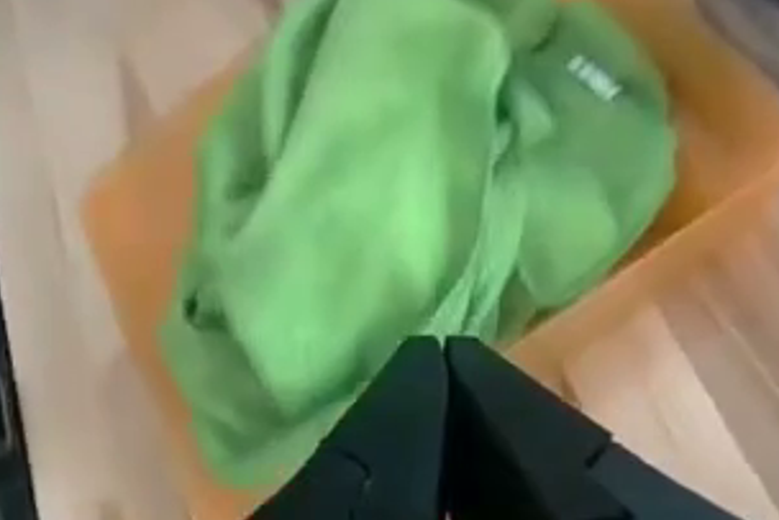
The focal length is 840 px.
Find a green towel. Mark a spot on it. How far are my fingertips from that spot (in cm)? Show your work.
Where the fingertips would meet: pixel (454, 374), depth ≈ 10.9 cm
Green towel: pixel (408, 206), depth ≈ 27.4 cm
Forward = object depth - fingertip depth = 27.4 - 10.9 = 16.5 cm
Right of the fingertips ≈ 0.1 cm
Down from the fingertips ≈ -2.7 cm
Total distance = √(forward² + right² + down²) = √(16.5² + 0.1² + (-2.7)²) = 16.7 cm
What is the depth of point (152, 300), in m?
0.422
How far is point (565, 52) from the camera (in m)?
0.308
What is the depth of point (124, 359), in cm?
43.2
